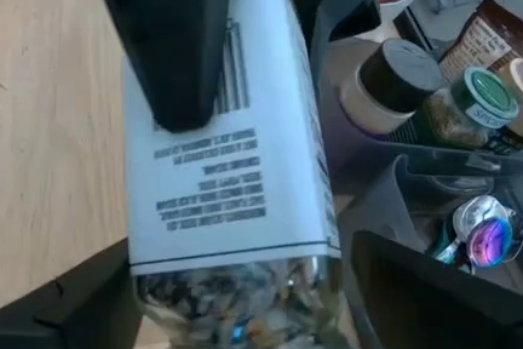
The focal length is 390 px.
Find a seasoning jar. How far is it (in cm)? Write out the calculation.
Position in the image: (395, 80)
Opposite edges: (353, 123), (424, 51)
Size in pixels = √((424 - 353)² + (123 - 51)²) = 101 px
Physical size ≈ 6.3 cm
Depth = focal length × physical size / size in pixels = 390 × 6.3 / 101 = 24.3 cm
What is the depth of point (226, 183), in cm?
7.7
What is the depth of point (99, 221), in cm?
24.3
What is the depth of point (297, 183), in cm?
7.3
